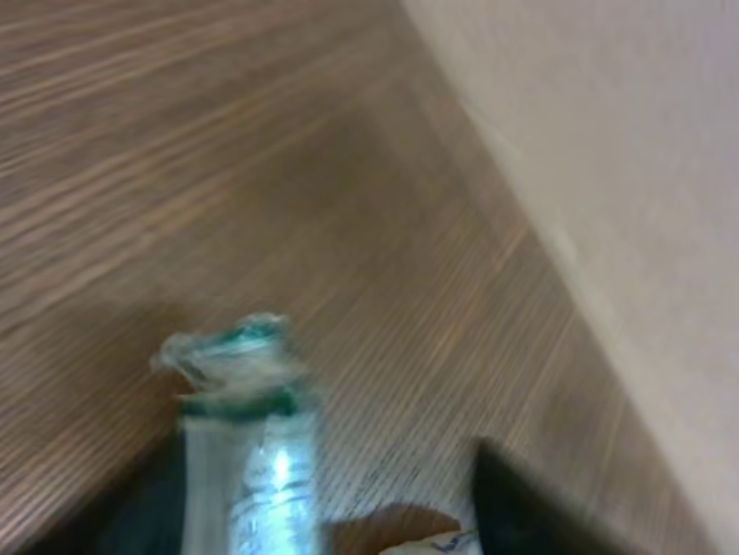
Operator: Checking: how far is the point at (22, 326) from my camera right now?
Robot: roughly 11.2 cm
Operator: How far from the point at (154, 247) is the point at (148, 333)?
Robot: roughly 2.5 cm
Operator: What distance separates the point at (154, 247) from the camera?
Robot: roughly 13.8 cm
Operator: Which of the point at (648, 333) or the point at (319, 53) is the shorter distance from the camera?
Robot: the point at (319, 53)
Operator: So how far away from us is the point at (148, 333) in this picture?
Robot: roughly 13.2 cm
